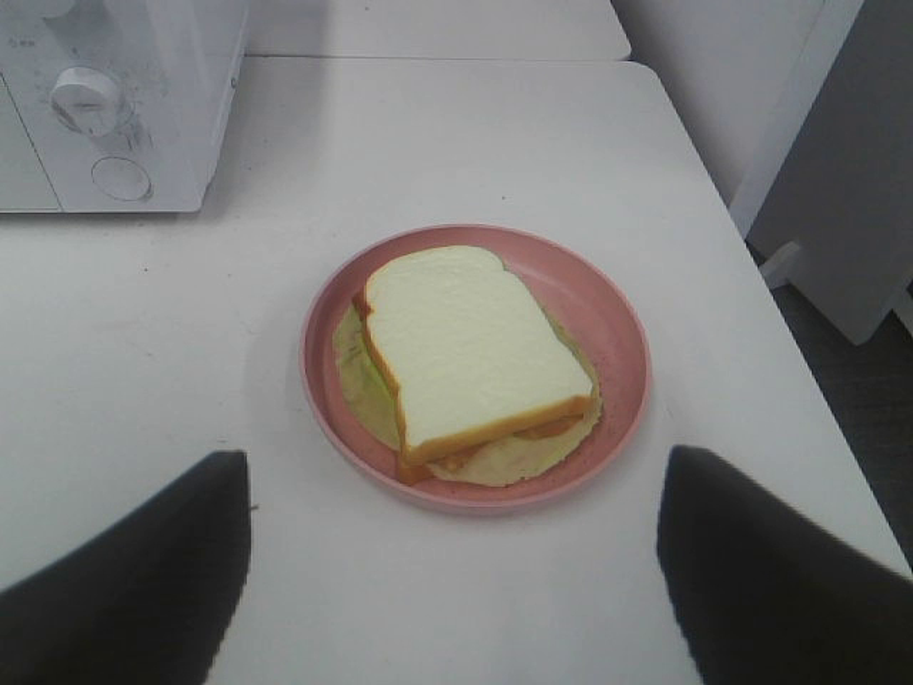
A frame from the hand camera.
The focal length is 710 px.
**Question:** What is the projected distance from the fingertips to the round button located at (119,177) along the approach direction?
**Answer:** Something like 38.4 cm.

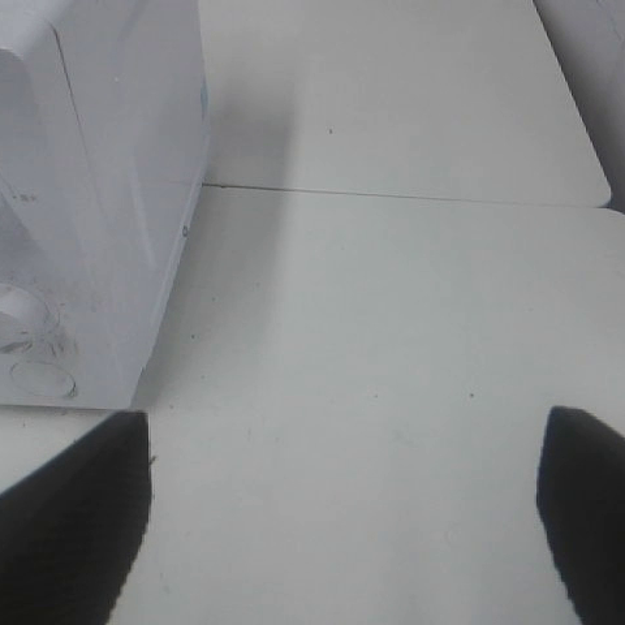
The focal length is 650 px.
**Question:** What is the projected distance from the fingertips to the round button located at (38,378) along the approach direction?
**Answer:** Something like 24.4 cm.

